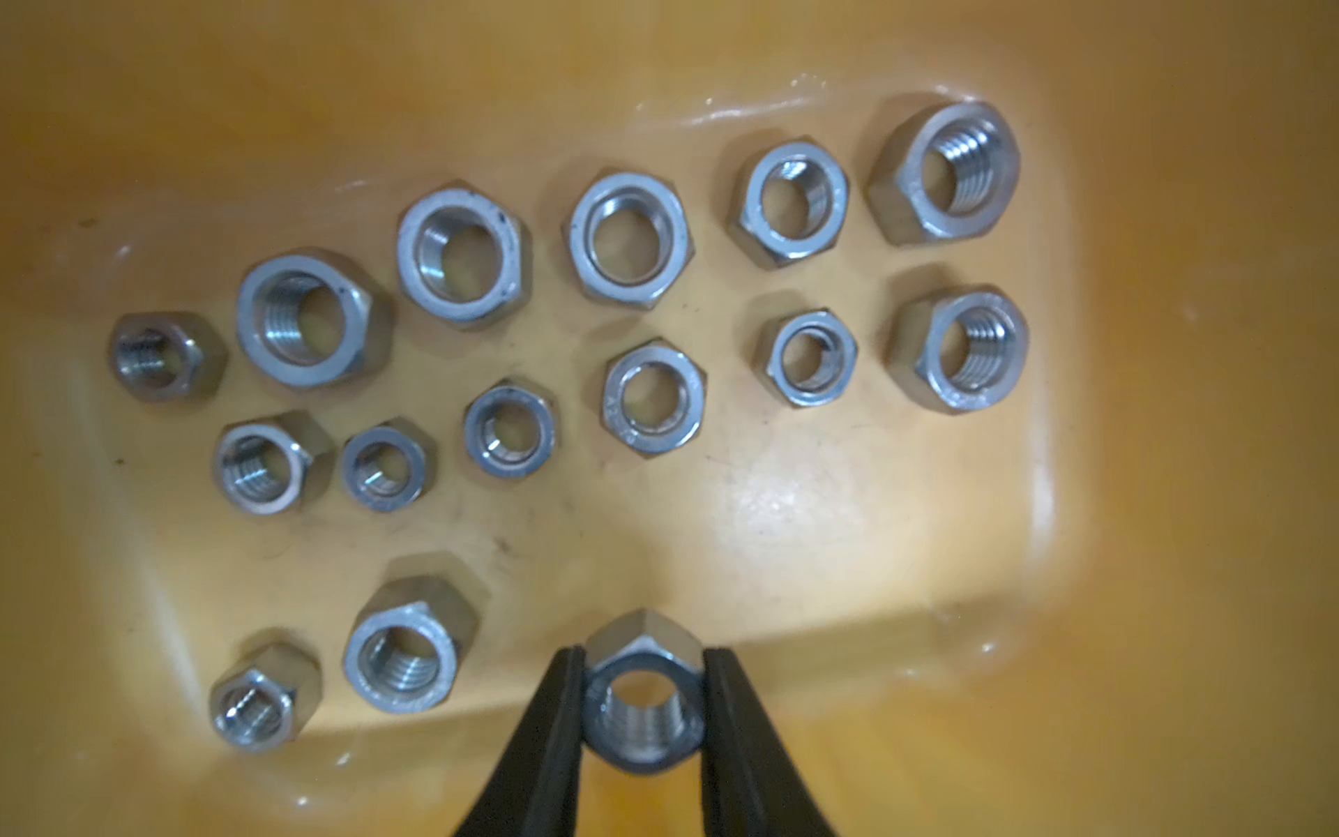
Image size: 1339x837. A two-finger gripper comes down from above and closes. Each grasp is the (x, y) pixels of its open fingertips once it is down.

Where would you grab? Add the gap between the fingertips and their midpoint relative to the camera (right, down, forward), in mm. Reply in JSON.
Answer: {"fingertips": [[421, 151], [529, 360]], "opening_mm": 42, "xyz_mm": [-35, -28, 94]}

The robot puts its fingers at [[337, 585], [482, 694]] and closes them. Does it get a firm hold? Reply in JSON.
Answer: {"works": true}

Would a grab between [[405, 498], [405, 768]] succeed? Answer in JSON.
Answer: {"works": true}

